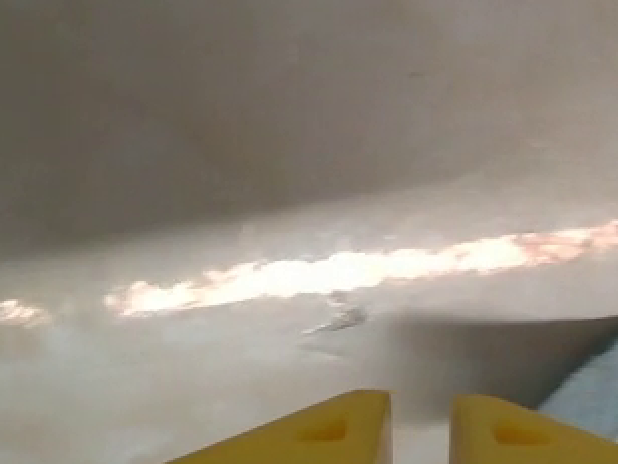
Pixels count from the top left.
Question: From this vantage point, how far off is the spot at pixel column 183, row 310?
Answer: Along the camera's viewing axis, the spot at pixel column 183, row 310 is 12.9 centimetres out.

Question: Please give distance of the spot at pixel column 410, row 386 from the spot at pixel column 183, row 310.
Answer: The spot at pixel column 410, row 386 and the spot at pixel column 183, row 310 are 4.1 centimetres apart.

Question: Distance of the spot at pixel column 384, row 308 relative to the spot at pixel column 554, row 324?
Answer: Measured point to point, the spot at pixel column 554, row 324 and the spot at pixel column 384, row 308 are 3.2 centimetres apart.

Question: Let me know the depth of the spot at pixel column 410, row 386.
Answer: In this image, the depth of the spot at pixel column 410, row 386 is roughly 14.0 centimetres.

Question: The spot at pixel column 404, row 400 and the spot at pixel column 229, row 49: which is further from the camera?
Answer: Of the spot at pixel column 404, row 400 and the spot at pixel column 229, row 49, the one farther from the camera is the spot at pixel column 404, row 400.

